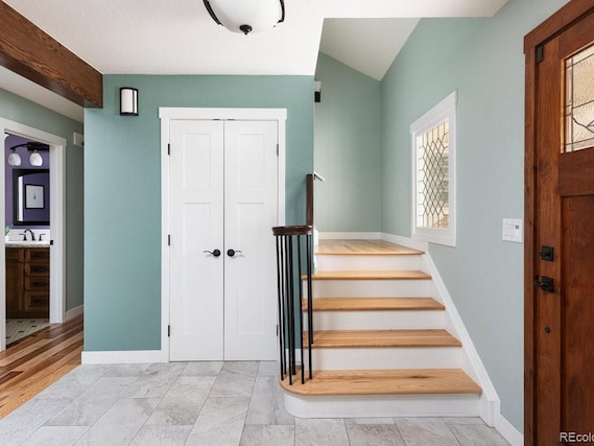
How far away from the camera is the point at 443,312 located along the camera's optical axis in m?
2.72

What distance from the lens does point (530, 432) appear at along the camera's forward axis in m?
1.82

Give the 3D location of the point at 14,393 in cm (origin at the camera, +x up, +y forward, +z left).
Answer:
(-120, 255, 199)

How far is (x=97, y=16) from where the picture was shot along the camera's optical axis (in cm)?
217

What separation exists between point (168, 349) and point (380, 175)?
327cm

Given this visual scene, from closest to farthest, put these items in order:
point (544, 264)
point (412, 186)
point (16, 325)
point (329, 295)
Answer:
point (544, 264)
point (329, 295)
point (412, 186)
point (16, 325)

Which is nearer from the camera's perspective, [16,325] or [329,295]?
[329,295]

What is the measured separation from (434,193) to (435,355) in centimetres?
136

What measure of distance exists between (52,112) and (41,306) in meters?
2.31

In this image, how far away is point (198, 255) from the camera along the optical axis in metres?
3.07

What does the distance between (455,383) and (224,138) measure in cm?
245

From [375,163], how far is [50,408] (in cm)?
412

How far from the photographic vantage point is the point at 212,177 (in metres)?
3.05

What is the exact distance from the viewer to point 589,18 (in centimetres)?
149

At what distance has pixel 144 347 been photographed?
3.06 meters

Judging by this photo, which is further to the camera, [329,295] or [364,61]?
[364,61]

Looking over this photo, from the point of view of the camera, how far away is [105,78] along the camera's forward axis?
120 inches

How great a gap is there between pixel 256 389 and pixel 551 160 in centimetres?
225

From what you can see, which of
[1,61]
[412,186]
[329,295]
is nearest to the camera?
[1,61]

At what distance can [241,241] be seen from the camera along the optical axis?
308 cm

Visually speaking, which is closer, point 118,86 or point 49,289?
point 118,86

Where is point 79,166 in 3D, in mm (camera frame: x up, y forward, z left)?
(725, 4675, 2794)

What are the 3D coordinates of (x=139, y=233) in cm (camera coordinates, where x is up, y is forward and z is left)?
(-9, 305, 132)
